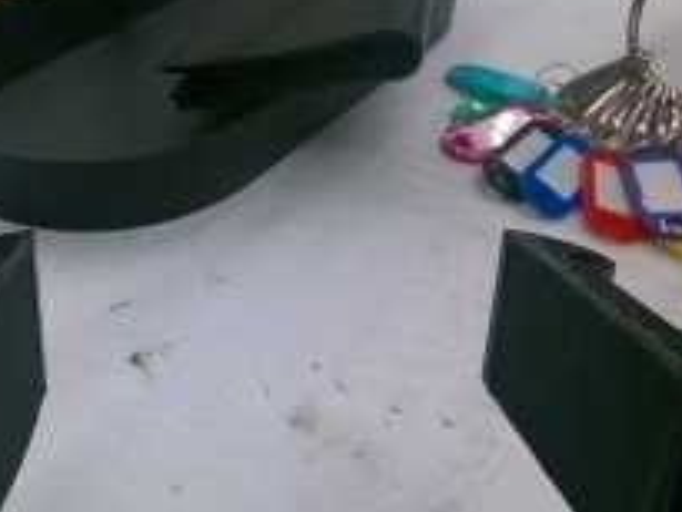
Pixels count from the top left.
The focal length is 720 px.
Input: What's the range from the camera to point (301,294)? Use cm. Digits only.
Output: 23.4
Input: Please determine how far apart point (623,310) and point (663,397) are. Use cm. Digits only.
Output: 1.2
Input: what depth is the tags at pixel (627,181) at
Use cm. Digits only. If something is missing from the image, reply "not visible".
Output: 28.0
